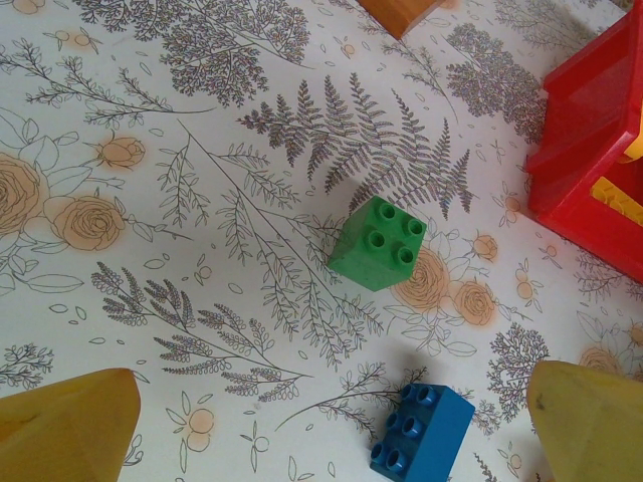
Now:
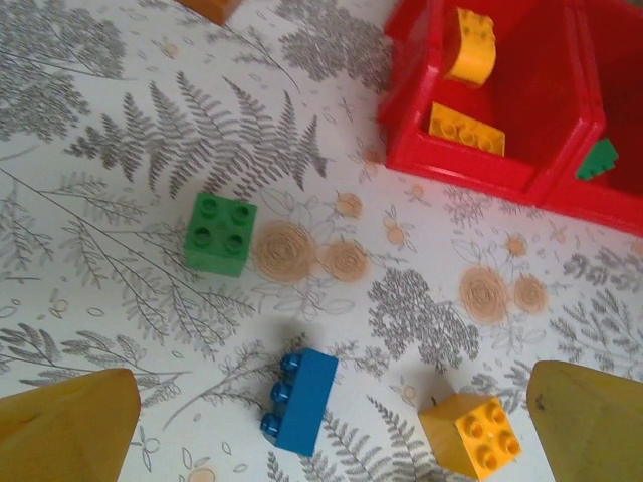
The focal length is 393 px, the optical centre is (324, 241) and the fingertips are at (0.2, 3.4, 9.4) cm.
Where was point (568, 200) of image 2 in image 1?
out of view
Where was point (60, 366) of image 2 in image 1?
[193, 334]
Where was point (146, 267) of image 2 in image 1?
[290, 256]
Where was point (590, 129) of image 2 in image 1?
out of view
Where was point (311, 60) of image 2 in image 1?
[473, 95]
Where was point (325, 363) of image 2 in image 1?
[462, 407]
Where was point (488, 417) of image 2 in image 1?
out of view
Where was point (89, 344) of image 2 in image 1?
[223, 320]
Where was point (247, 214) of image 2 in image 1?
[420, 230]
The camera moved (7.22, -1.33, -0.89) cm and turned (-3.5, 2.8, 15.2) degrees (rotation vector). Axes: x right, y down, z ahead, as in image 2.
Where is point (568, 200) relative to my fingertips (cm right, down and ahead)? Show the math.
Same point in image 1: out of view, so can't triangulate
Depth ≈ 28.3 cm
Right of the camera = (x - centre x) × depth / focal length = (568 - 324) × 28.3 / 393 = 17.6 cm
Down from the camera = (y - centre y) × depth / focal length = (200 - 241) × 28.3 / 393 = -3.0 cm
Offset = (right, down, depth) - fingertips = (17.6, -3.0, 28.3) - (0.2, 3.4, 9.4) = (17.4, -6.4, 18.9) cm
Between the fingers? no
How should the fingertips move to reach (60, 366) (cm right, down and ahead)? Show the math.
Same point in image 1: (193, 334)
Lens distortion: small
Without the rotation = (193, 334) rotated by (3.5, -2.8, -15.2) degrees = (200, 344)
Disparity in x = 200 - 60 = 140 px
Pixels from centre = 200 - 324 = -124 px
Depth = (focal length × move right - pixels from centre × move ahead) / disparity = (393 × 7.22 - (-124) × (-0.89)) / 140 = (2837.46 - 110.36) / 140 = 2727.1 / 140 = 19.5 cm
Right of the camera ≈ -13.3 cm
Down from the camera ≈ 6.3 cm
Offset = (right, down, depth) - fingertips = (-13.3, 6.3, 19.5) - (0.2, 3.4, 9.4) = (-13.5, 2.9, 10.1) cm
Between the fingers? no
